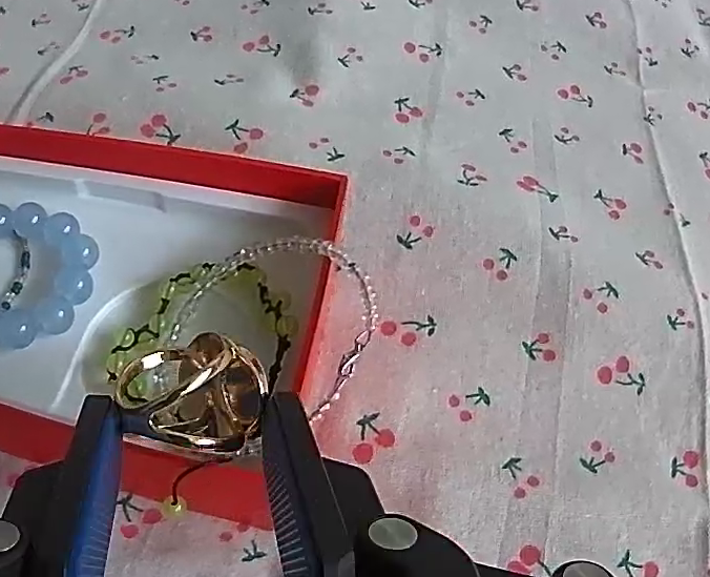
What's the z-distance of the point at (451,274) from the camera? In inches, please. 9.4 inches
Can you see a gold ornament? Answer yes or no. yes
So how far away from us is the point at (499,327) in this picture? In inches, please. 9.1 inches
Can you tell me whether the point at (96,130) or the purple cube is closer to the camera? I can't spot any purple cube.
